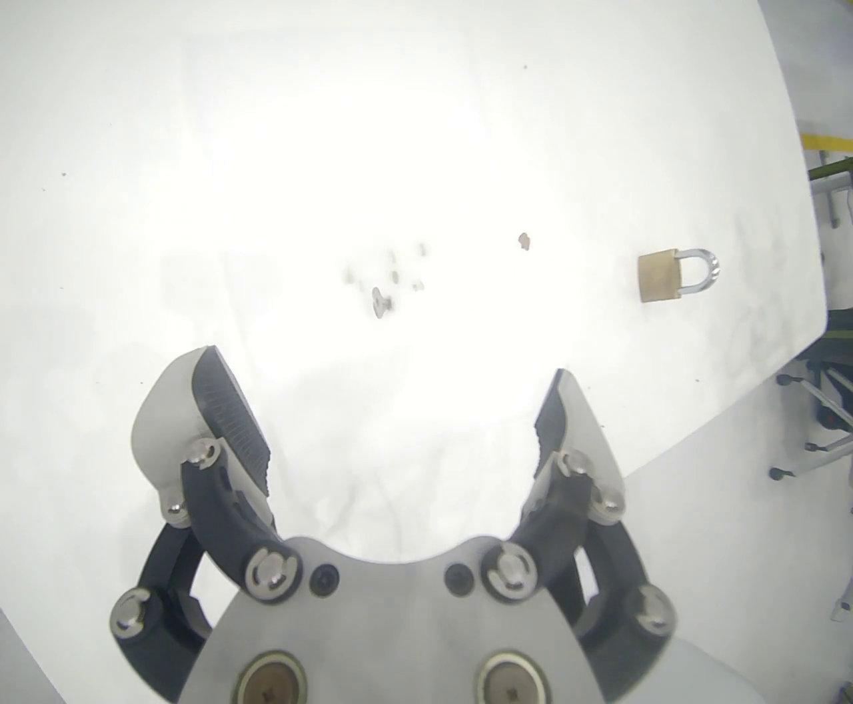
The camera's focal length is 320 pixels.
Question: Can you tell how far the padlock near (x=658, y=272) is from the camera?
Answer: 27.9 cm.

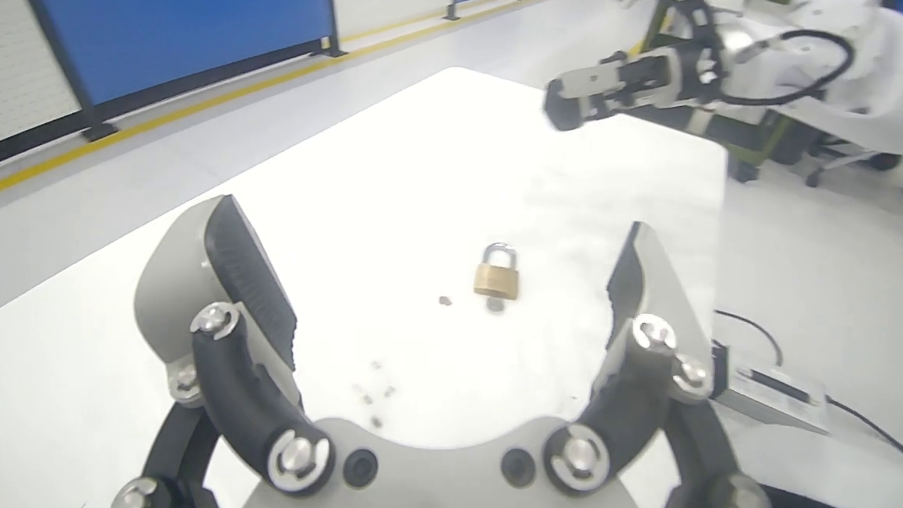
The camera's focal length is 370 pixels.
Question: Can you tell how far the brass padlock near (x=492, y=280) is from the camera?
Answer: 38.6 cm.

